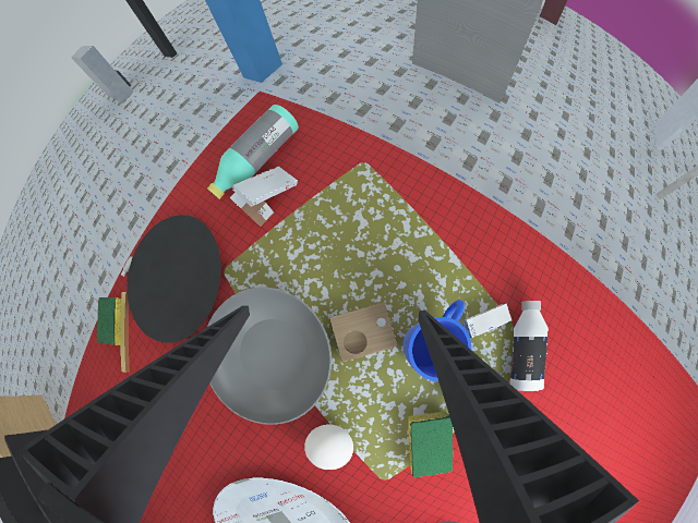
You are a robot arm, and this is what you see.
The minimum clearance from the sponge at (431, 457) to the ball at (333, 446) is 8cm.
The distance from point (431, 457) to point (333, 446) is 14cm.
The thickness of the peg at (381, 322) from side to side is 1cm.
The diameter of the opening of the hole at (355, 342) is 3cm.
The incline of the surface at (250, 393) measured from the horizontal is 30°.
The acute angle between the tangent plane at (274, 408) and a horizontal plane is 38°.
